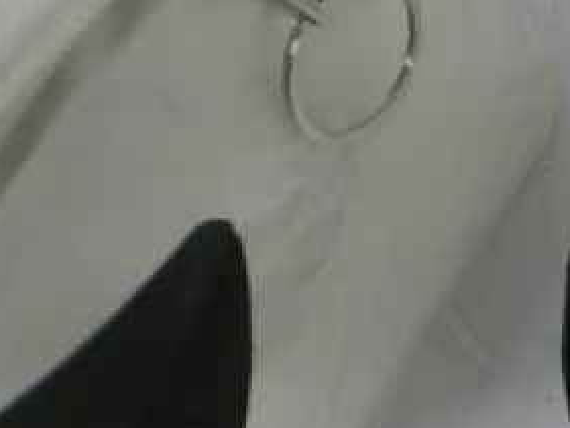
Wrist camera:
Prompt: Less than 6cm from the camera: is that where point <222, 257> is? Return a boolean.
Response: false

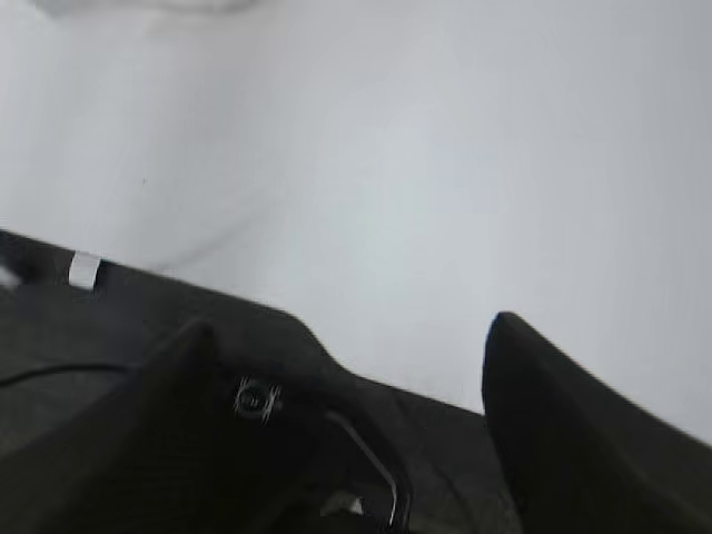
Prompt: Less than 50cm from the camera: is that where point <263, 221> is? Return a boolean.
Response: true

